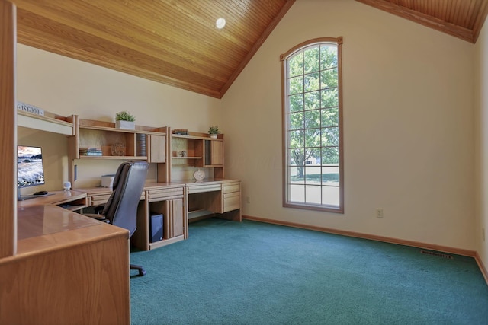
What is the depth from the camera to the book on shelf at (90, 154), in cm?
320.8
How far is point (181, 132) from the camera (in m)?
4.31
